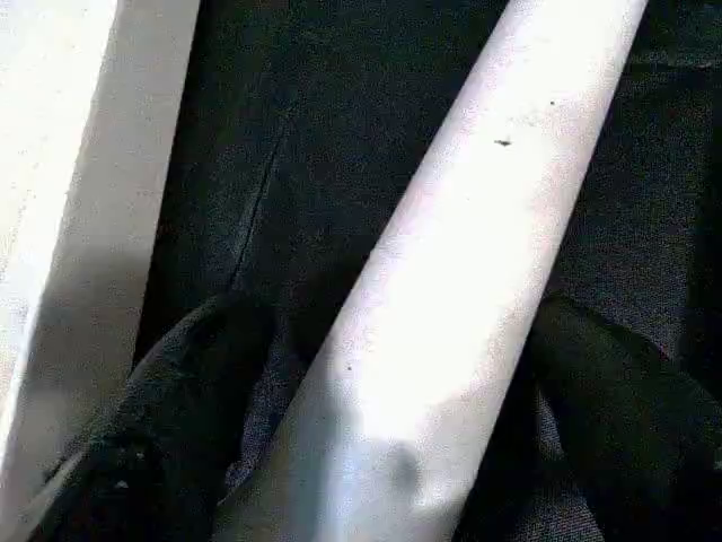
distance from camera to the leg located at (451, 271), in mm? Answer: Approximately 86 mm.
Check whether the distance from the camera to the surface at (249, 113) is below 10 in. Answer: yes
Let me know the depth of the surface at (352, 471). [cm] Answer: Looks like 7.7 cm.
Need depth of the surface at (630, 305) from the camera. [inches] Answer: The surface at (630, 305) sits about 4.7 in away.
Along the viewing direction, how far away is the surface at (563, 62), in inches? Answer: Depth: 3.9 in.
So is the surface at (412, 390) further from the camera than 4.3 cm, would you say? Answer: yes
